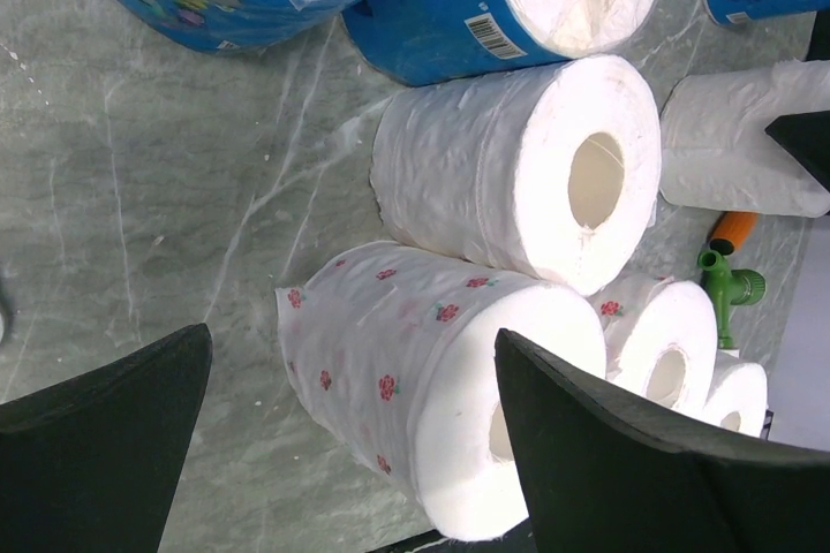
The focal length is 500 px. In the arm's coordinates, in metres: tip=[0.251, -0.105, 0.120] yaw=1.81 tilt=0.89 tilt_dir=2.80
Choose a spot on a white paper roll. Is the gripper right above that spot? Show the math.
White paper roll: at (391, 322)
Spot straight below the gripper: (230, 279)
Error right in the picture ~ 0.038 m
Error up in the picture ~ -0.007 m
Picture right, in the arm's axes = (cos(yaw), sin(yaw)) = (cos(1.81), sin(1.81)) = (-0.237, 0.972)
Picture up, in the arm's axes = (-sin(yaw), cos(yaw)) = (-0.972, -0.237)
Move = error right * picture right + error up * picture up = 0.038 * (-0.237, 0.972) + (-0.007) * (-0.972, -0.237) = (-0.002, 0.039) m
Target = tip + move = (0.251, -0.105) + (-0.002, 0.039) = (0.249, -0.066) m
Distance to move = sqrt((-0.002)**2 + 0.039**2) = 0.039 m
Lined up (within 0.02 m)? 0.039 >= 0.02, so no
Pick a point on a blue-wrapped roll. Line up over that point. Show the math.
Blue-wrapped roll: at (214, 25)
Spot straight below the gripper: (230, 279)
Error right in the picture ~ -0.017 m
Error up in the picture ~ 0.101 m
Picture right, in the arm's axes = (cos(yaw), sin(yaw)) = (cos(1.81), sin(1.81)) = (-0.237, 0.972)
Picture up, in the arm's axes = (-sin(yaw), cos(yaw)) = (-0.972, -0.237)
Move = error right * picture right + error up * picture up = -0.017 * (-0.237, 0.972) + 0.101 * (-0.972, -0.237) = (-0.094, -0.040) m
Target = tip + move = (0.251, -0.105) + (-0.094, -0.040) = (0.157, -0.145) m
Distance to move = sqrt((-0.094)**2 + (-0.040)**2) = 0.102 m
Already lined up (within 0.02 m)? 0.102 >= 0.02, so no
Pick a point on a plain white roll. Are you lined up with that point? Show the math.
Plain white roll: at (517, 154)
Spot straight below the gripper: (230, 279)
Error right in the picture ~ 0.078 m
Error up in the picture ~ 0.057 m
Picture right, in the arm's axes = (cos(yaw), sin(yaw)) = (cos(1.81), sin(1.81)) = (-0.237, 0.972)
Picture up, in the arm's axes = (-sin(yaw), cos(yaw)) = (-0.972, -0.237)
Move = error right * picture right + error up * picture up = 0.078 * (-0.237, 0.972) + 0.057 * (-0.972, -0.237) = (-0.074, 0.062) m
Target = tip + move = (0.251, -0.105) + (-0.074, 0.062) = (0.177, -0.043) m
Distance to move = sqrt((-0.074)**2 + 0.062**2) = 0.097 m
Lined up (within 0.02 m)? 0.097 >= 0.02, so no
